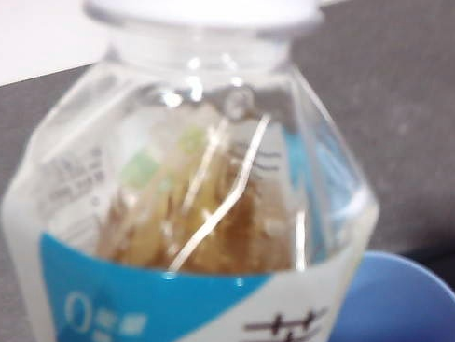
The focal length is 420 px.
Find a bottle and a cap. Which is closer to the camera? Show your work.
Bottle: pixel (211, 321), depth ≈ 5.8 cm
Cap: pixel (300, 16), depth ≈ 60.7 cm
Depths: 5.8 < 60.7
Closer: bottle
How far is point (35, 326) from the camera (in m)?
0.073
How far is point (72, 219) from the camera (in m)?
0.298
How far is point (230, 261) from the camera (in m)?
0.219
